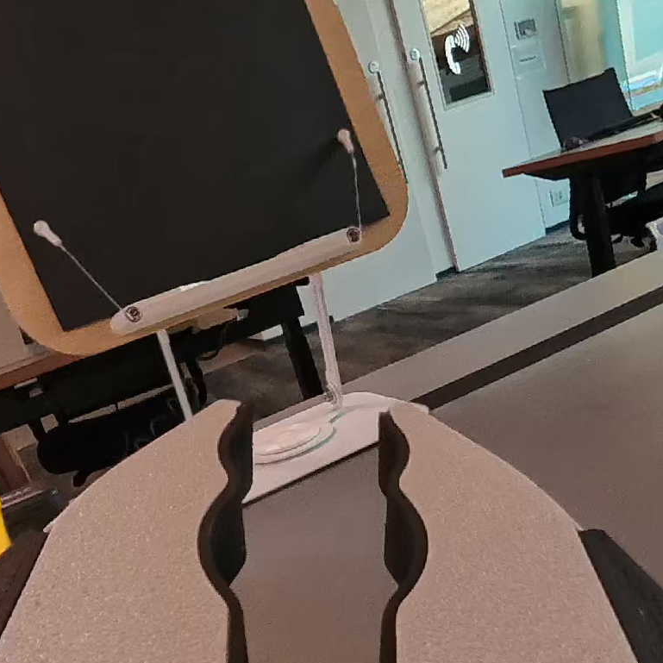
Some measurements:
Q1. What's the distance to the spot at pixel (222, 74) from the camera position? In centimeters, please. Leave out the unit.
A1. 59.7

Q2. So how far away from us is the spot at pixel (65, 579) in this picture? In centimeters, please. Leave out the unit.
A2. 8.1

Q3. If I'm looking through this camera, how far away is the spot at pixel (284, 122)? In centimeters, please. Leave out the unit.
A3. 60.6

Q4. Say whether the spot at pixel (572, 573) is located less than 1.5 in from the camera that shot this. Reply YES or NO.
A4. NO.

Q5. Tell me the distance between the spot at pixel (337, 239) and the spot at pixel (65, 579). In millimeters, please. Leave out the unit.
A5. 519

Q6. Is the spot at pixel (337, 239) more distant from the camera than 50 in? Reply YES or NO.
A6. NO.

